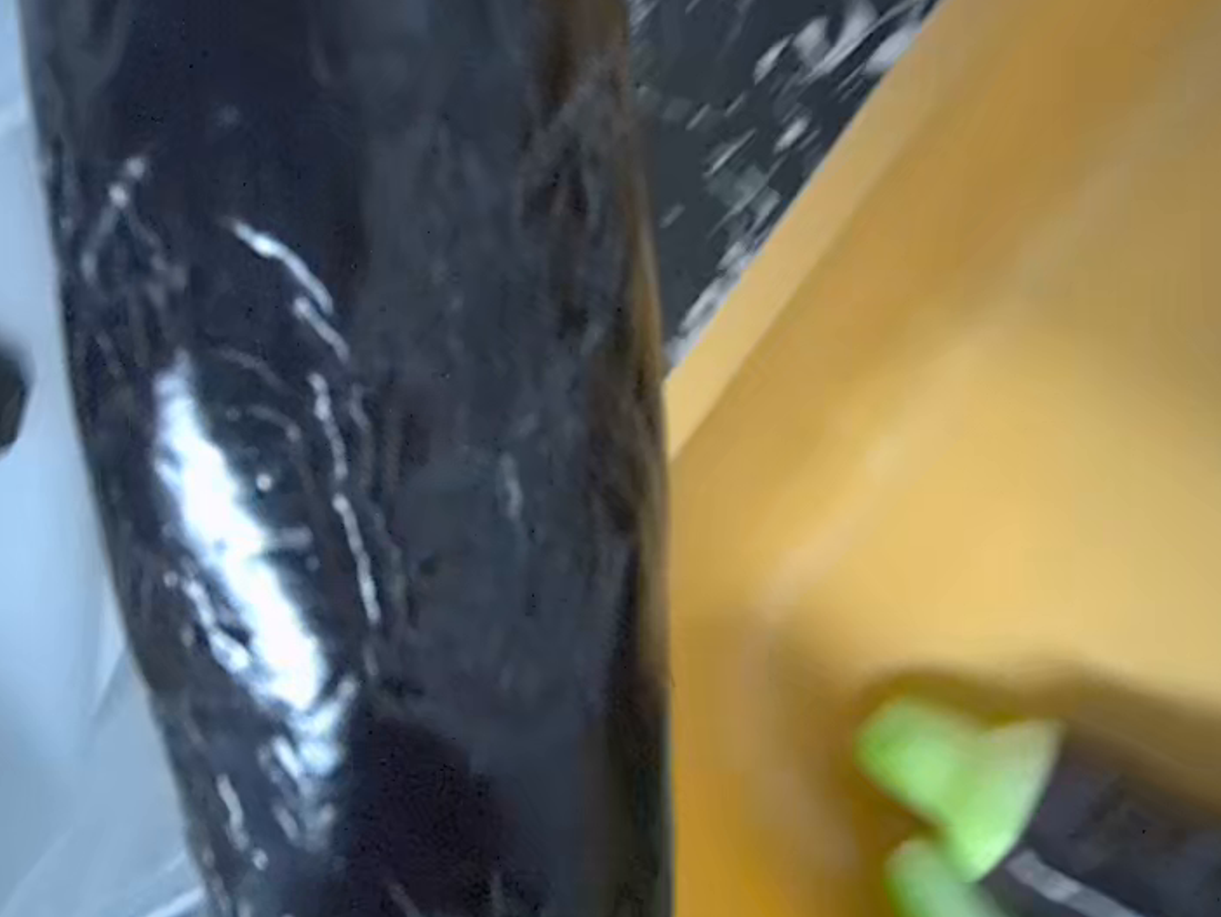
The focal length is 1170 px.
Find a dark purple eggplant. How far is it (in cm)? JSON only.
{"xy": [331, 136], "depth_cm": 6.3}
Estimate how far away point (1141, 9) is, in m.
0.18
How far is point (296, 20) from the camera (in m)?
0.06
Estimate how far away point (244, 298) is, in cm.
6.5
